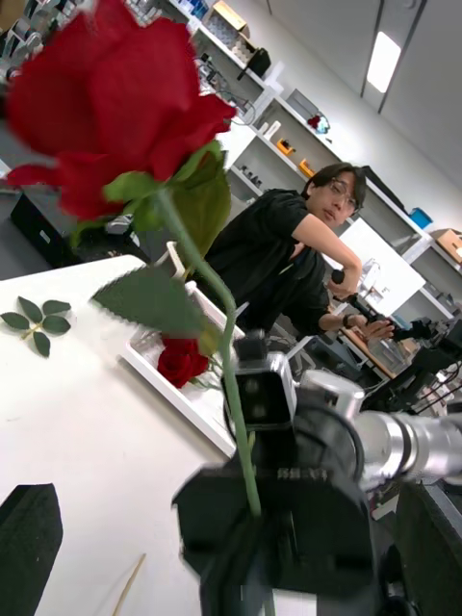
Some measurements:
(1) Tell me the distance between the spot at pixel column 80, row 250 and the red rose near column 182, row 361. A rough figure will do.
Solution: Best guess: 165 cm.
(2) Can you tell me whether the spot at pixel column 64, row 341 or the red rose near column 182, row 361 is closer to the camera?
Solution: The spot at pixel column 64, row 341.
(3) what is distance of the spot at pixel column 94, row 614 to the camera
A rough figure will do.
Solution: Its depth is about 37 cm.
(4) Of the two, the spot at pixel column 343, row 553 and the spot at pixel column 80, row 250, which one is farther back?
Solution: It's the spot at pixel column 80, row 250.
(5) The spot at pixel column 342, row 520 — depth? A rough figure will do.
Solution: Looks like 20 cm.
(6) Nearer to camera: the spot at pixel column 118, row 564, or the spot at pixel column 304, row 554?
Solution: Looks like the spot at pixel column 304, row 554.
